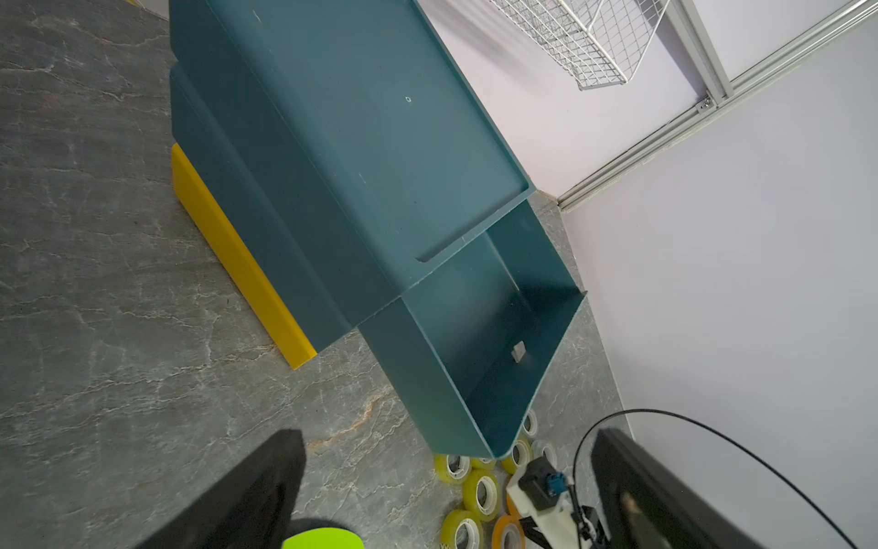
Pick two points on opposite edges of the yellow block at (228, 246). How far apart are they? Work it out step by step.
Real size ~ 19.8 cm
Edges: (172, 162), (305, 362)
Size in pixels = sqrt((305 - 172)**2 + (362 - 162)**2) = 240 px
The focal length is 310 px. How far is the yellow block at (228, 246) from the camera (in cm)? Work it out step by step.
Depth = focal length * real size / size in pixels = 310 * 19.8 / 240 = 25.6 cm
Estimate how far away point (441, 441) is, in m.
0.189
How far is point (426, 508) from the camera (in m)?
0.341
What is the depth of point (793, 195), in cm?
57.2
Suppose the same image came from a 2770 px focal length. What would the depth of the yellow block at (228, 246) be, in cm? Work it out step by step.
Depth = focal length * real size / size in pixels = 2770 * 19.8 / 240 = 228.5 cm
